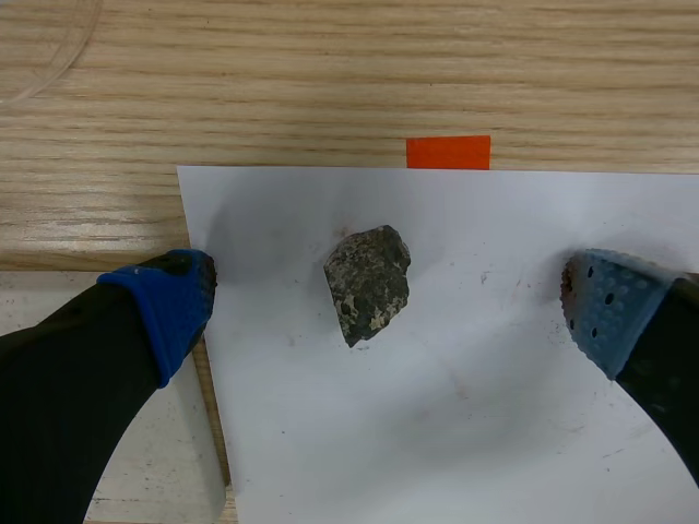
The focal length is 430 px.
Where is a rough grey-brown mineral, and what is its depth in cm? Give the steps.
Position in the image: (367, 264)
Opposite edges: (358, 234), (385, 326)
Apparent span = √((385 - 358)² + (326 - 234)²) = 96 px
Real span ≈ 2.5 cm
Depth = focal length × real span / apparent span = 430 × 2.5 / 96 = 11.2 cm
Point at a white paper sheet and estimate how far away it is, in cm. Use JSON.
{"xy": [470, 415], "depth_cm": 14.3}
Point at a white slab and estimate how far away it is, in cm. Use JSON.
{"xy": [161, 477], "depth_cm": 14.7}
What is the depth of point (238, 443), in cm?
15.6
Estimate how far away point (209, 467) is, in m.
0.151
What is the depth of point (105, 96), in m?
0.103
